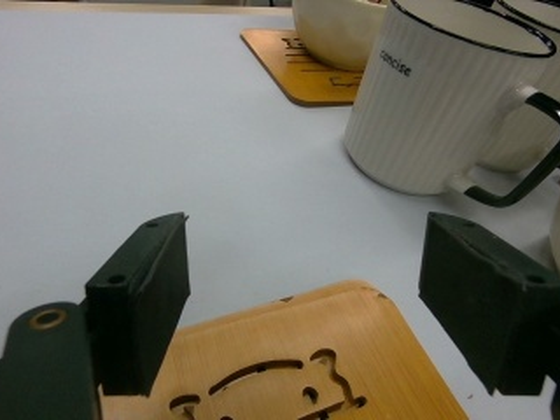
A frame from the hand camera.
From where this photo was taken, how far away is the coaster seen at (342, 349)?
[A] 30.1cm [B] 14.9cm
B
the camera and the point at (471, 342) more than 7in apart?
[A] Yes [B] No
B
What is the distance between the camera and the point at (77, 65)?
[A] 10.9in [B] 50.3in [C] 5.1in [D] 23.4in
A
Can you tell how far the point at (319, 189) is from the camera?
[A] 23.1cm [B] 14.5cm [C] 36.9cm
A
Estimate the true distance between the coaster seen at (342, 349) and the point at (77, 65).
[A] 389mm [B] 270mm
B
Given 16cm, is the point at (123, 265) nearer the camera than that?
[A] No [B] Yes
B
